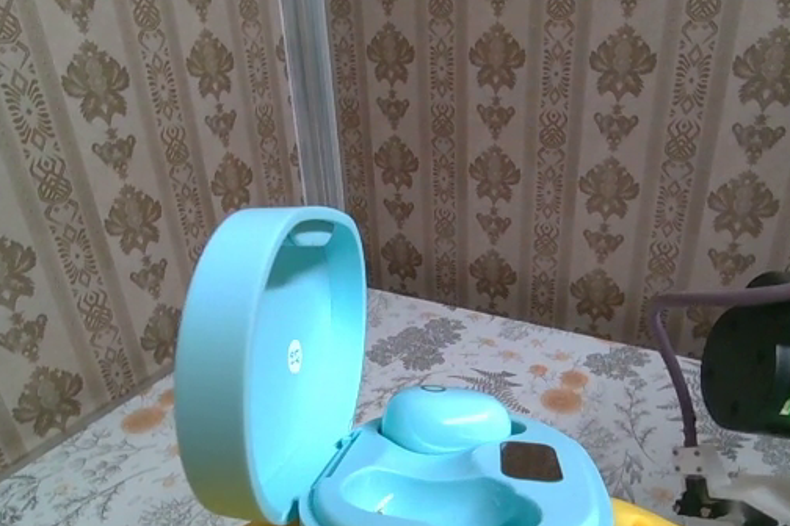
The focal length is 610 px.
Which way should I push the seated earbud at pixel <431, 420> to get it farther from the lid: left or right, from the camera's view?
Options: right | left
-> right
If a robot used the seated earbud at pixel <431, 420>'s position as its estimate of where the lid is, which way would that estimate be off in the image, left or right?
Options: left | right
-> right
